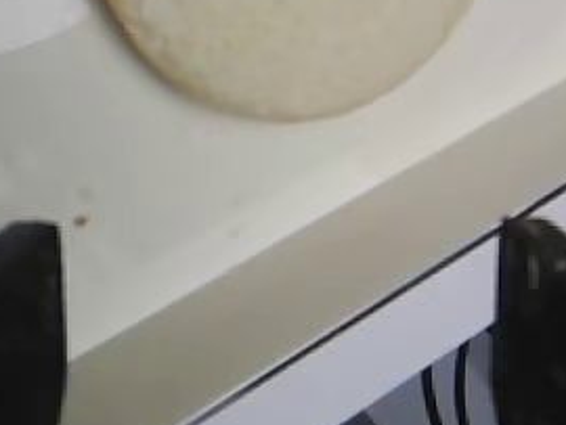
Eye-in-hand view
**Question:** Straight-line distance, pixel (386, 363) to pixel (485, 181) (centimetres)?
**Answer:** 6.3

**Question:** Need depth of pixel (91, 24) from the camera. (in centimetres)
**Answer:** 18.8

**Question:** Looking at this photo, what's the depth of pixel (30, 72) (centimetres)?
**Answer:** 18.6

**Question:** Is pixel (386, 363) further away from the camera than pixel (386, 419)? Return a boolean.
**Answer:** False

